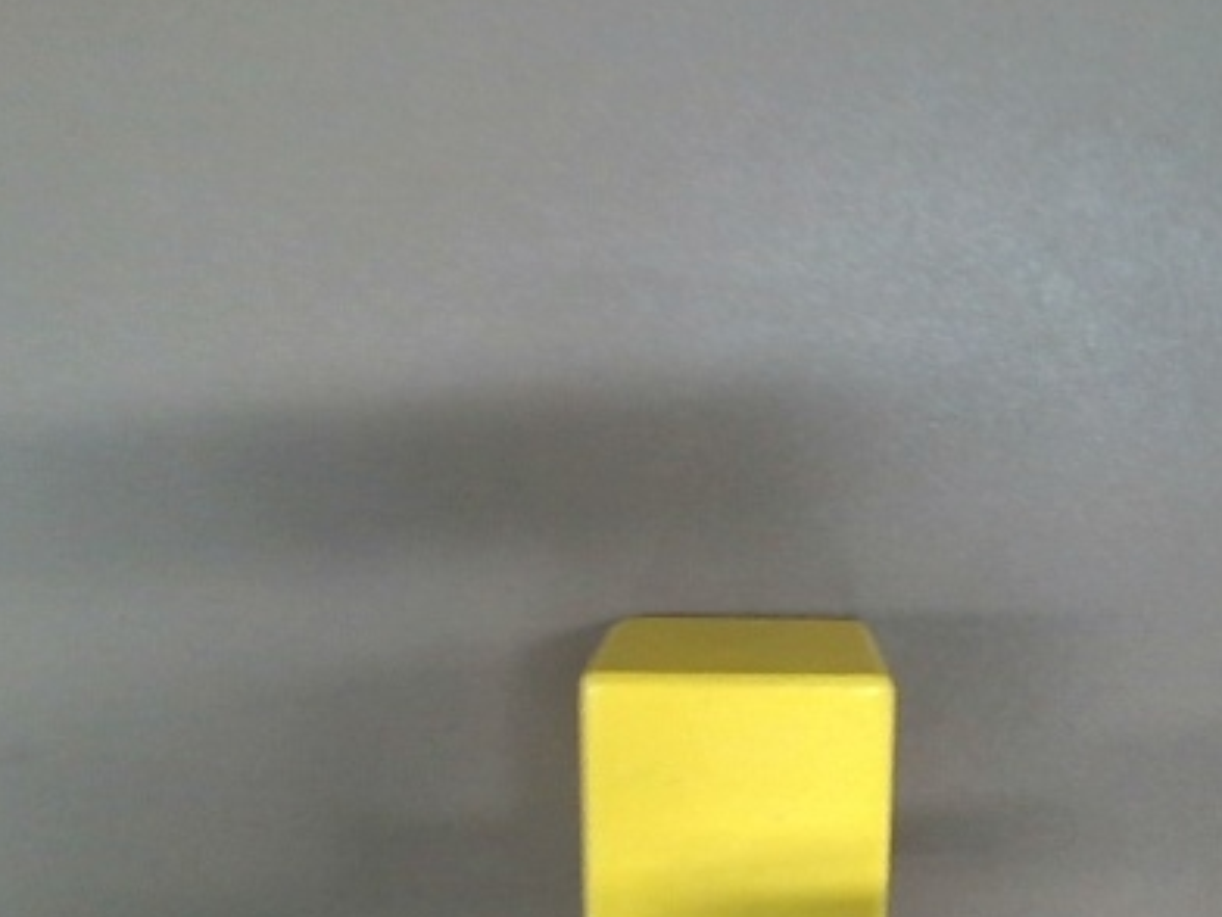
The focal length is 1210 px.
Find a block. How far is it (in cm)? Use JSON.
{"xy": [734, 790], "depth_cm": 19.5}
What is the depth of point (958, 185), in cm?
21.9
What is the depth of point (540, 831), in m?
0.241
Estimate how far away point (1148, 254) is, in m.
0.222
